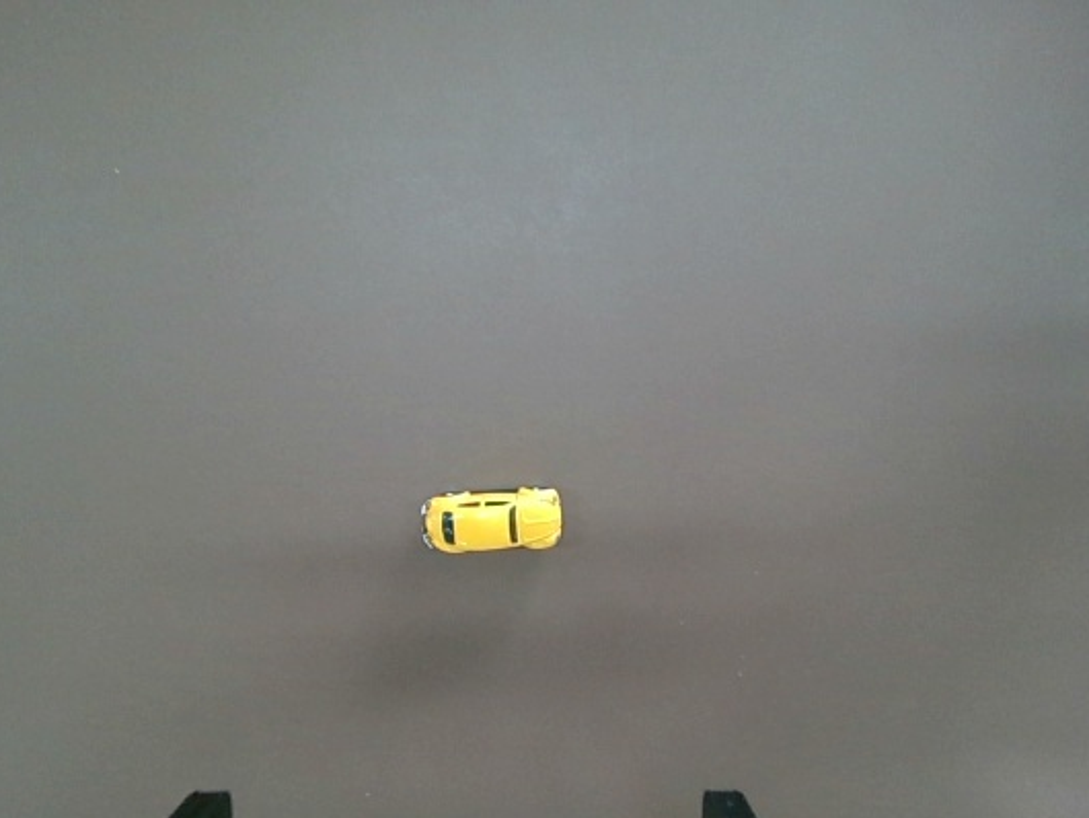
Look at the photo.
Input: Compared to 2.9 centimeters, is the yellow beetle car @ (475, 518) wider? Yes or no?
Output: yes
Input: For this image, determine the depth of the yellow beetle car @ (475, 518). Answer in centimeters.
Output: 60.5 centimeters
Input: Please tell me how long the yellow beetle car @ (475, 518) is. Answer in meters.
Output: 0.107 meters
